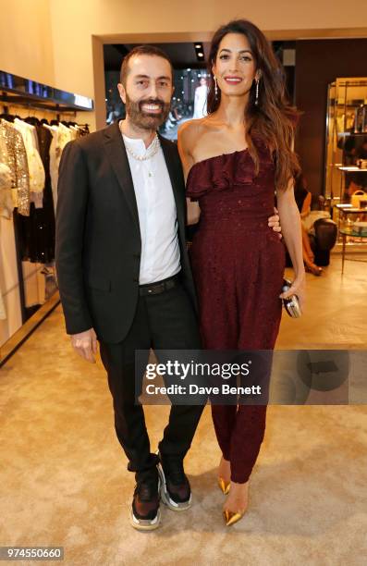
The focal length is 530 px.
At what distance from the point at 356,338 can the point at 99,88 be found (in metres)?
4.07

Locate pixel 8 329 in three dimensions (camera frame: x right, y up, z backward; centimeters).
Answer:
(-139, -37, -422)

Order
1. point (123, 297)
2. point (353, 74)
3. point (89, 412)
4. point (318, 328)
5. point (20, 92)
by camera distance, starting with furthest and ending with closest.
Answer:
1. point (353, 74)
2. point (318, 328)
3. point (20, 92)
4. point (89, 412)
5. point (123, 297)

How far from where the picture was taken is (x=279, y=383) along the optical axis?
348 centimetres

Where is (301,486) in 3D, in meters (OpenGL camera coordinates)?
(0.54, -0.92, -2.41)

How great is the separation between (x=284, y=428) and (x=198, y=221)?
1.41 metres

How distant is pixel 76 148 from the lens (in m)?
1.78

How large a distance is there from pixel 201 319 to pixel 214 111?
33.0 inches

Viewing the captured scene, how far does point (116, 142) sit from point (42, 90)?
2631 millimetres

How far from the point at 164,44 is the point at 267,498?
863 centimetres

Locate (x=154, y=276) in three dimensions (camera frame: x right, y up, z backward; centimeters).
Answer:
(-11, 2, -194)

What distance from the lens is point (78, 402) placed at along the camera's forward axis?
3211 millimetres

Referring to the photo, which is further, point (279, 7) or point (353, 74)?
point (353, 74)

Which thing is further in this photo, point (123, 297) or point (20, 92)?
point (20, 92)

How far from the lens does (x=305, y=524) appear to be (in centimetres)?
215

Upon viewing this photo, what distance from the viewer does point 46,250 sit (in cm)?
473

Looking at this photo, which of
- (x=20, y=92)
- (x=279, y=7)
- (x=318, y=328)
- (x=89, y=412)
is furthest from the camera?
(x=279, y=7)

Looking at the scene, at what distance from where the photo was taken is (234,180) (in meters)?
1.92

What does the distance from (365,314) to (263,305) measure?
3113 millimetres

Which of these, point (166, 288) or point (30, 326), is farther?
point (30, 326)

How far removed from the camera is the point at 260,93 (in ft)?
6.61

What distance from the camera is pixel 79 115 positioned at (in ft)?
19.9

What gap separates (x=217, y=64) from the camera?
1943mm
